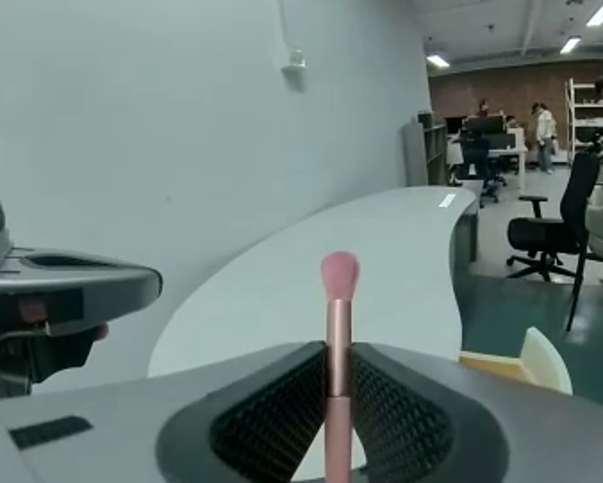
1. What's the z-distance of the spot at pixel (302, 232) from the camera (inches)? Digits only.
34.6
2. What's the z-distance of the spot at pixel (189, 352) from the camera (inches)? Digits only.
18.1
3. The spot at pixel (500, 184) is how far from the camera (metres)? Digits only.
3.994
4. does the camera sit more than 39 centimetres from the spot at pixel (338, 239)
yep
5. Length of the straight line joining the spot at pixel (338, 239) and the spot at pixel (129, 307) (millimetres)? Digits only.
645
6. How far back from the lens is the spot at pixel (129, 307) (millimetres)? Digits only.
169
